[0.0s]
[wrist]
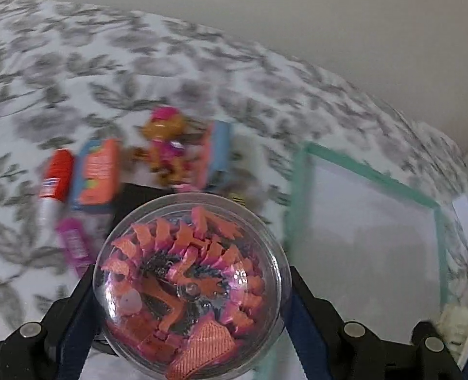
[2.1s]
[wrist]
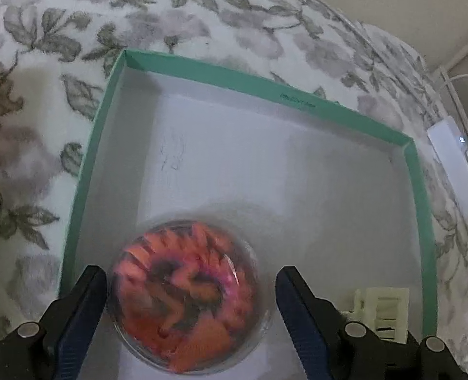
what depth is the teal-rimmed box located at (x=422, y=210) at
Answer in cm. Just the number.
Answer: 19.9
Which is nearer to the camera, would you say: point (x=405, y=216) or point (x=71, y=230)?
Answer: point (x=71, y=230)
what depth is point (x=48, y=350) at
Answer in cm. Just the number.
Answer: 6.0
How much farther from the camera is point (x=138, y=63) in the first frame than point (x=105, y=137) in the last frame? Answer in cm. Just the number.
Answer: 20.1
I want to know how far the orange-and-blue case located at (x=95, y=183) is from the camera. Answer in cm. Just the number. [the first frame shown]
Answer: 23.5
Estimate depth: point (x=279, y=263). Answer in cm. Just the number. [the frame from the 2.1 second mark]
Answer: 16.2
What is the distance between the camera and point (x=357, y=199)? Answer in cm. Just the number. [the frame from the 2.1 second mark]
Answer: 20.2
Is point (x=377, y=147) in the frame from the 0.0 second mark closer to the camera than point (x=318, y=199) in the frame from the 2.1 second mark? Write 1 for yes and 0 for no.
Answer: 0
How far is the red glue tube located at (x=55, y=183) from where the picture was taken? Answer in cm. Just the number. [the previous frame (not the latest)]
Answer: 22.2
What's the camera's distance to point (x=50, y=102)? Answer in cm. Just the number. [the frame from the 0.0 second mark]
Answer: 28.3
